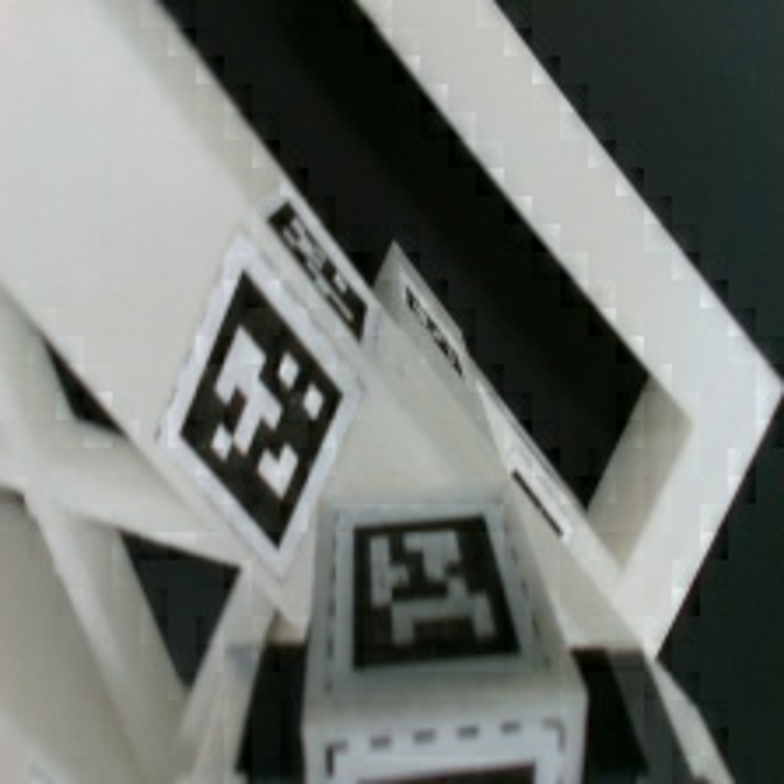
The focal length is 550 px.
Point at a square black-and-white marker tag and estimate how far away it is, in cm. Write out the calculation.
Pixel: (264, 407)
Edge pixels: (182, 374), (341, 436)
Size in pixels = √((341 − 182)² + (436 − 374)²) = 171 px
Physical size ≈ 2.8 cm
Distance = focal length × physical size / size in pixels = 550 × 2.8 / 171 = 9.0 cm
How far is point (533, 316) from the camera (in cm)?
19.3
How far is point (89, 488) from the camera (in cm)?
11.6
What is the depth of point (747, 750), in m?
0.23
